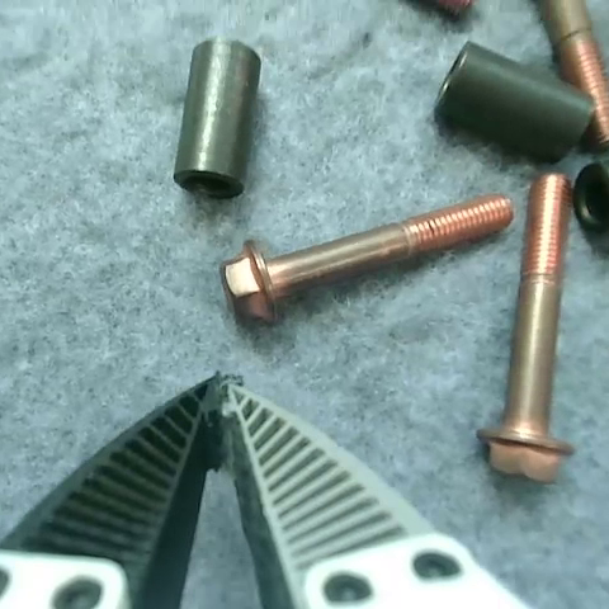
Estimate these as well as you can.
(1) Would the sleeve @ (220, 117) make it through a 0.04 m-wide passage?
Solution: yes
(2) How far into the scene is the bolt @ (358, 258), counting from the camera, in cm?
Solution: approx. 13.8 cm
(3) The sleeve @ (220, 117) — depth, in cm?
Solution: approx. 13.7 cm
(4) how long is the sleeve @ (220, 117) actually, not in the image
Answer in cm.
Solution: approx. 3.7 cm
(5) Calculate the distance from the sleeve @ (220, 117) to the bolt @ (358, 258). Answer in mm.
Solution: approx. 47 mm
